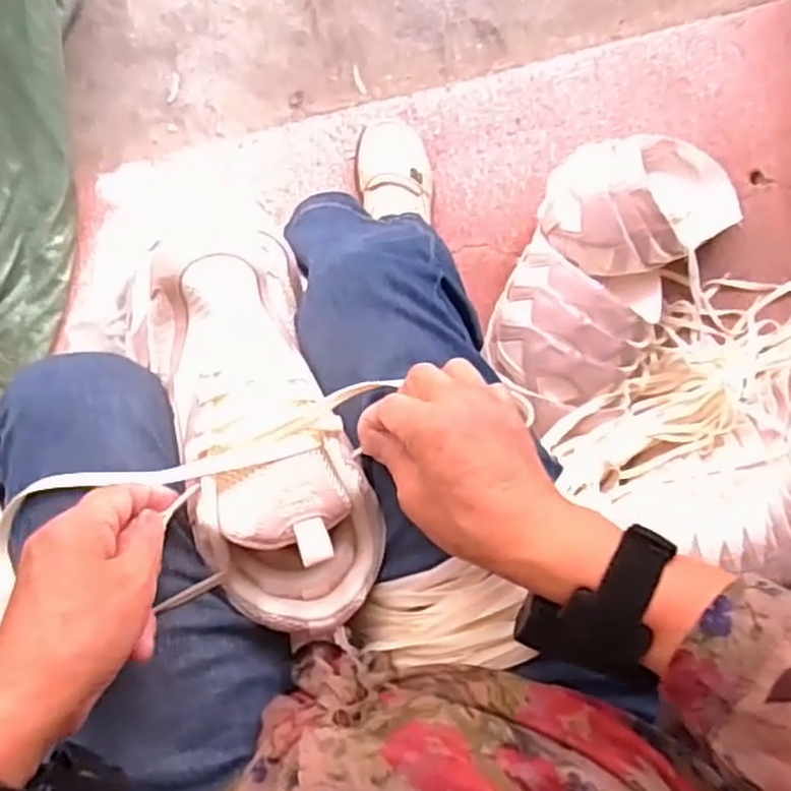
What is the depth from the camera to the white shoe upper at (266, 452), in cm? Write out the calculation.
Edge pixels: (195, 230), (325, 631)
Physical size across the line of sight ≈ 24.3 cm
Size in pixels = √((325 − 195)² + (631 − 230)²) = 422 px
Focal length ≈ 760 px
Depth = focal length × physical size ÷ size in pixels = 760 × 24.3 ÷ 422 = 43.8 cm
